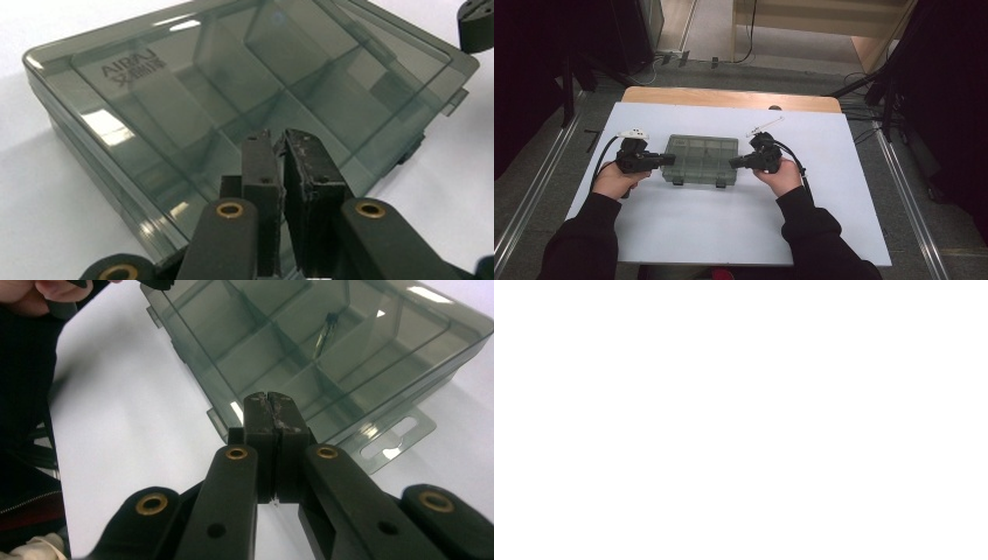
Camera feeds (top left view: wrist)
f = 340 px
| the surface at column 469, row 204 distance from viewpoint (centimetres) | 24 |
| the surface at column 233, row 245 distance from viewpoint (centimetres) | 6 |
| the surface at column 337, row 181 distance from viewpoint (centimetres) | 8 |
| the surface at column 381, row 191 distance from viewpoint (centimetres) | 22 |
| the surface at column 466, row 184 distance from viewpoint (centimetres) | 25 |
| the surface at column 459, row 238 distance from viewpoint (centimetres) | 22 |
